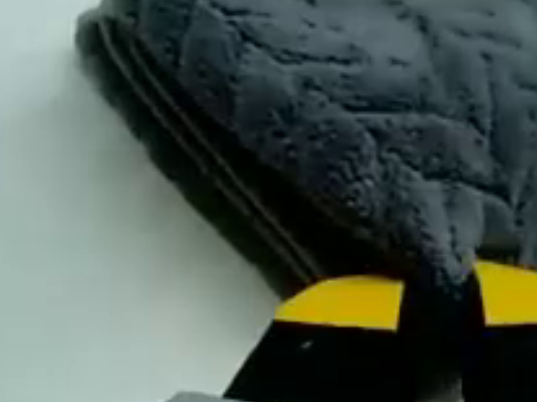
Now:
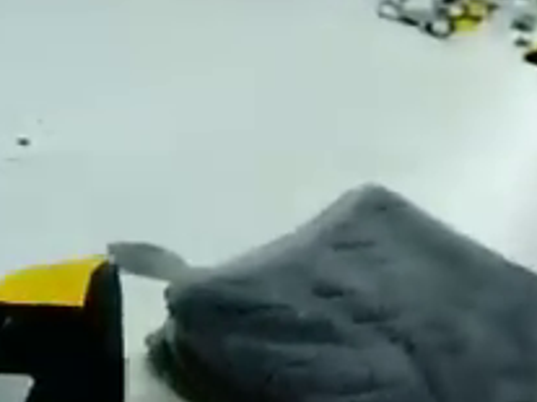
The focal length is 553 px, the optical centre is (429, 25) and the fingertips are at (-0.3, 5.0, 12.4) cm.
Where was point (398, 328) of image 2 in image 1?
[411, 2]
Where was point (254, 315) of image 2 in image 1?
out of view
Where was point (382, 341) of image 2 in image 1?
[385, 14]
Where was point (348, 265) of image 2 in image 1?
out of view
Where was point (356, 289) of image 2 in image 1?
out of view
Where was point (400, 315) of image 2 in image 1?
out of view
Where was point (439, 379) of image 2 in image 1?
[460, 75]
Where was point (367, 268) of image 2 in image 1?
out of view
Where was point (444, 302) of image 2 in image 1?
out of view
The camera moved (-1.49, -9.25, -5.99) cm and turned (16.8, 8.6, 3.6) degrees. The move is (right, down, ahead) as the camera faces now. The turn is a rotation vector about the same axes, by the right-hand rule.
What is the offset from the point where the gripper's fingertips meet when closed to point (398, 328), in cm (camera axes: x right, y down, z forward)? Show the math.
Match in image 1: (411, 2)
Lens distortion: too large to triangulate
Estimated depth ≈ 22.0 cm
Right of the camera ≈ -1.4 cm
Down from the camera ≈ 13.5 cm
From the fingertips = (right, down, depth) - fingertips = (-1.4, 13.5, 22.0) - (-0.3, 5.0, 12.4) = (-1.1, 8.5, 9.6) cm
Between the fingers? no
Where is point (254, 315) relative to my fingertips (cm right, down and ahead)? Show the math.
Match in image 1: out of view, so can't triangulate
Estimated depth ≈ 19.2 cm
Right of the camera ≈ -7.0 cm
Down from the camera ≈ 11.6 cm
From the fingertips = (right, down, depth) - fingertips = (-7.0, 11.6, 19.2) - (-0.3, 5.0, 12.4) = (-6.7, 6.6, 6.8) cm
Between the fingers? no
